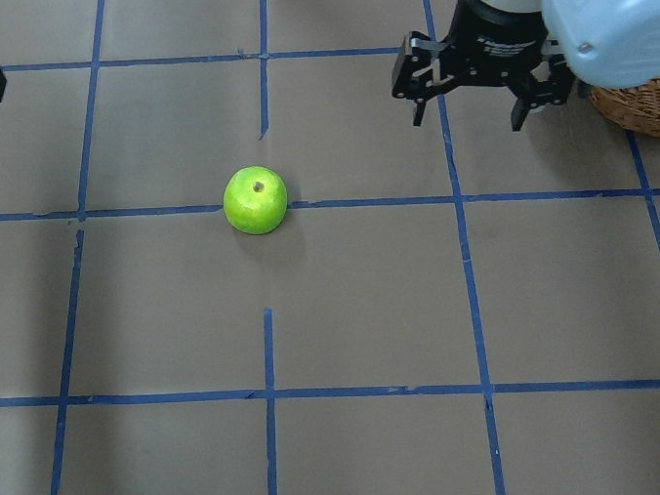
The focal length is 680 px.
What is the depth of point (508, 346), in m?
0.796
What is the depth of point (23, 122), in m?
0.956
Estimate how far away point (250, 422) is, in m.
0.773
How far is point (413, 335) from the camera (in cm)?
80.3
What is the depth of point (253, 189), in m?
0.828
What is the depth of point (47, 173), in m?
0.920
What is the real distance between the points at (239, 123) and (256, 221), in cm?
17.4
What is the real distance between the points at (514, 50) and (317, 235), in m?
0.393
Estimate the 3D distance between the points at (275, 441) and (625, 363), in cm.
40.8
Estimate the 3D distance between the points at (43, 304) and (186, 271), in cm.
18.2
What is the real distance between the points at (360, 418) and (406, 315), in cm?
13.3
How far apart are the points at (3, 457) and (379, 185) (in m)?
0.558
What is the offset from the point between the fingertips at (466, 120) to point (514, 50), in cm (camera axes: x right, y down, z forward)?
-0.7, -3.4, -13.6
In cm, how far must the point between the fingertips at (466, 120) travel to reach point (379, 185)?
23.8
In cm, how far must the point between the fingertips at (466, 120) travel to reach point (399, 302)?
26.0
